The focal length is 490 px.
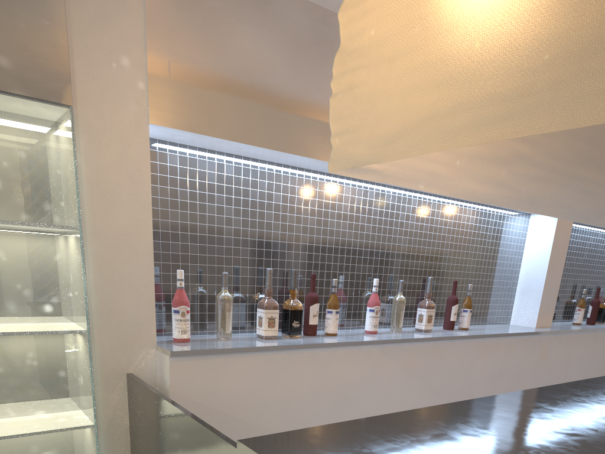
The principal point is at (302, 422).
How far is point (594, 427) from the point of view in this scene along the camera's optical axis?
0.91 meters

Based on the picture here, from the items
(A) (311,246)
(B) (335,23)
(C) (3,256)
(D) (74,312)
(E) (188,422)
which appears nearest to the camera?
(E) (188,422)

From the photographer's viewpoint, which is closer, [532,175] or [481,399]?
[532,175]

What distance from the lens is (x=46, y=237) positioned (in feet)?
3.22

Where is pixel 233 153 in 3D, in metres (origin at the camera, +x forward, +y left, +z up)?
(1.28, 0.18, 0.71)

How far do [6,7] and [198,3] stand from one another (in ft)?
1.25

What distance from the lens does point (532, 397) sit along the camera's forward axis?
1.11 metres

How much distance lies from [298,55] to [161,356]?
80cm

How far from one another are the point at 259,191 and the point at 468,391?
105 centimetres

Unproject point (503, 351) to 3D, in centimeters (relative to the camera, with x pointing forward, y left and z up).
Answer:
(191, -79, 28)

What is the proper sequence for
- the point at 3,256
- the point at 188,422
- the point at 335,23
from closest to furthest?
1. the point at 188,422
2. the point at 3,256
3. the point at 335,23

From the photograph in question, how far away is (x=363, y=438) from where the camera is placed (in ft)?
2.53

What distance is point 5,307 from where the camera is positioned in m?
0.97

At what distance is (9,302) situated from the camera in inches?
38.4

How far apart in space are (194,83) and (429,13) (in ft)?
2.45

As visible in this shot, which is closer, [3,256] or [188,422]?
[188,422]

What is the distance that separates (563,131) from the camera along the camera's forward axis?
0.93 metres

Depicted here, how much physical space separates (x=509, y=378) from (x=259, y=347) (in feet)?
3.99

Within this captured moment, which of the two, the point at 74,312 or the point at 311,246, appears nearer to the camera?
the point at 74,312

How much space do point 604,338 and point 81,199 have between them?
2384 mm

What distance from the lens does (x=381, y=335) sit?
1602 millimetres

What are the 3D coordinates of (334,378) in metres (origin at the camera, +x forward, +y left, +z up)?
(1.44, -0.10, 0.13)

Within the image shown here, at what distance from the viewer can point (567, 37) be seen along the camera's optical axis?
40 cm
